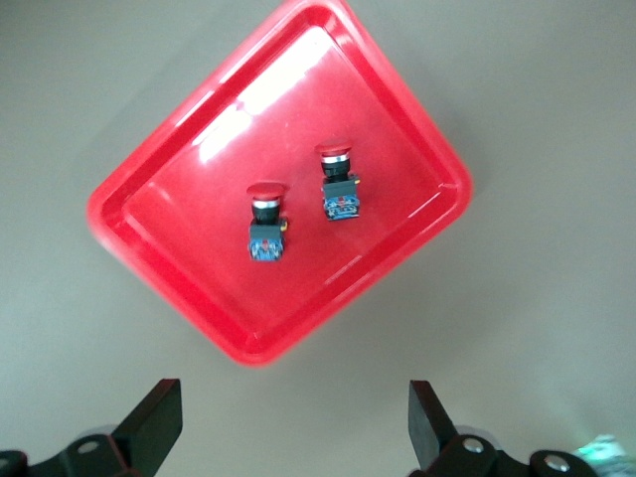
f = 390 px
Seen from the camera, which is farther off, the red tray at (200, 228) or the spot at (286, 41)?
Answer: The red tray at (200, 228) sits farther back.
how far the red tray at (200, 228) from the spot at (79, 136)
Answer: approx 14.9 centimetres
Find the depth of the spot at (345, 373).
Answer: Estimated at 48.5 centimetres.
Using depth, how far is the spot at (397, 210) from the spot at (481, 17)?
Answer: It comes to 20.2 centimetres.
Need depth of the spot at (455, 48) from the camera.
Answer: Looks like 37.6 centimetres.
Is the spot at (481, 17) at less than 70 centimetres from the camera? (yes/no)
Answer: yes
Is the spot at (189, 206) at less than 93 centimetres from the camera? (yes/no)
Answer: yes
